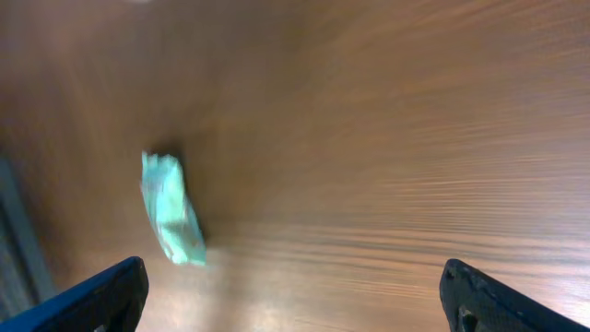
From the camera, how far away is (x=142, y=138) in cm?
34.6

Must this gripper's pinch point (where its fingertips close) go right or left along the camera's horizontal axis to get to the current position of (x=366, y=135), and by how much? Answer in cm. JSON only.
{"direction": "right", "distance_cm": 5.7}

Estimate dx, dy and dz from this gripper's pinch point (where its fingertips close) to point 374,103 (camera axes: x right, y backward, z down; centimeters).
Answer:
(6.1, -12.5, -8.0)

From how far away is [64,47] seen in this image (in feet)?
1.235

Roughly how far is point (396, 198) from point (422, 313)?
98 millimetres

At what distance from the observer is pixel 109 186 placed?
0.399 m

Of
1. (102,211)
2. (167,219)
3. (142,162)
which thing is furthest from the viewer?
(102,211)

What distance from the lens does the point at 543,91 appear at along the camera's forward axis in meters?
0.174

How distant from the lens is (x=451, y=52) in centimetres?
19.1

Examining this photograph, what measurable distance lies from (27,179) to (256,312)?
18.50 inches

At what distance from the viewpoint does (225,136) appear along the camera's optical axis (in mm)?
290

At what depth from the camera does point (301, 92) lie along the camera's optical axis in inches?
9.62

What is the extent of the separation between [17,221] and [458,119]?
2.267 ft

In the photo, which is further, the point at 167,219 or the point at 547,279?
the point at 167,219

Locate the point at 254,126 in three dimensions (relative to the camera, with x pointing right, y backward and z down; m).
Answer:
(-0.034, -0.272, -0.034)

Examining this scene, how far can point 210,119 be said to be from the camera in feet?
0.964

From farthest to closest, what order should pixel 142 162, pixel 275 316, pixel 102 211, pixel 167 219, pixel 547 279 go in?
pixel 102 211 → pixel 142 162 → pixel 275 316 → pixel 167 219 → pixel 547 279

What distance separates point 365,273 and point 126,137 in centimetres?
30.9

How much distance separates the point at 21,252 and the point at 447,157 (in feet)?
2.227

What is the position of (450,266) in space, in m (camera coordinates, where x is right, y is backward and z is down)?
(0.048, -0.091, 0.031)

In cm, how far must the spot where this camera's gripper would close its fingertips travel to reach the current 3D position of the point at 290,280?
21.4

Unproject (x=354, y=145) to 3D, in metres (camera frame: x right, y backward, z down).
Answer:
(0.049, -0.234, -0.015)

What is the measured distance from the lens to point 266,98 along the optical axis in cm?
26.0

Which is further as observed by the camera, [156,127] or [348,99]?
[156,127]

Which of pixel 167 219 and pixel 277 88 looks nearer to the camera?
pixel 277 88

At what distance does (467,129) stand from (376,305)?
0.533 feet

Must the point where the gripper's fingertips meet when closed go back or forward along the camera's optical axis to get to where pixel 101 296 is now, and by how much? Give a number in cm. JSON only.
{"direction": "back", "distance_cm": 2.1}
